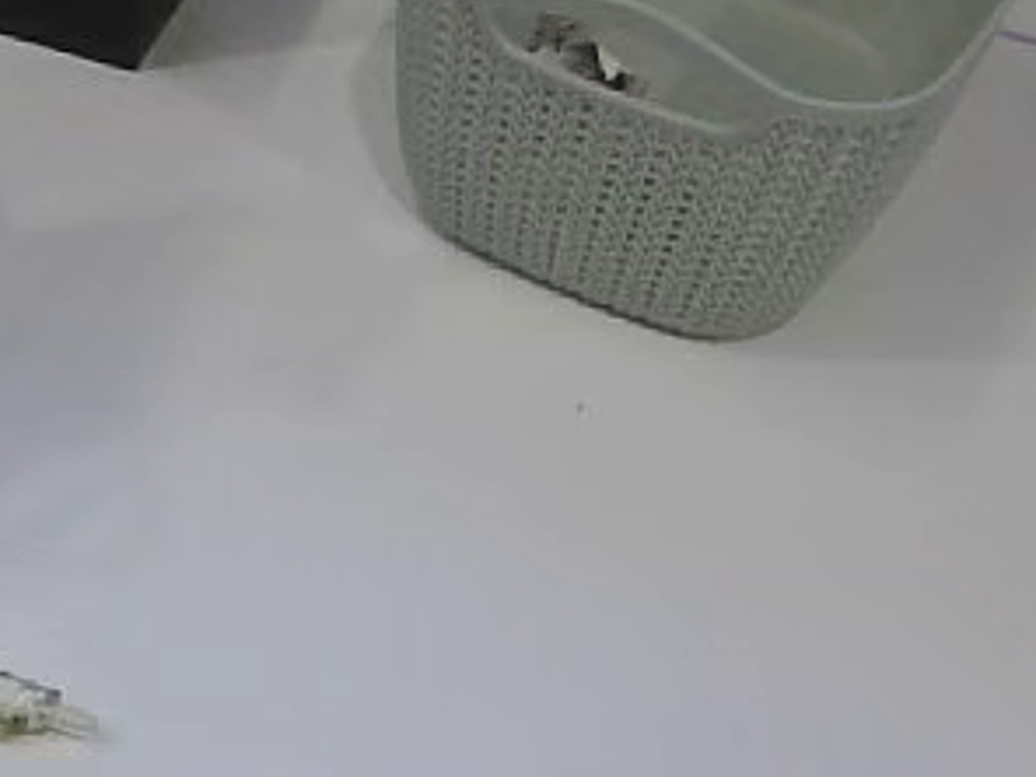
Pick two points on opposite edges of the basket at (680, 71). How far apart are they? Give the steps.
True span ≈ 14.5 cm
Edges: (400, 101), (953, 101)
Apparent span = 953 − 400 = 553 px
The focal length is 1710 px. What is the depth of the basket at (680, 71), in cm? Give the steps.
Distance from the camera = focal length × true span / apparent span = 1710 × 14.5 / 553 = 44.8 cm
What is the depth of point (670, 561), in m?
0.45
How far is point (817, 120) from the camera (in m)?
0.42
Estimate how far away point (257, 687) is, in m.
0.41
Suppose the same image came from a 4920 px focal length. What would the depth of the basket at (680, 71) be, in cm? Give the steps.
Distance from the camera = focal length × true span / apparent span = 4920 × 14.5 / 553 = 129.0 cm
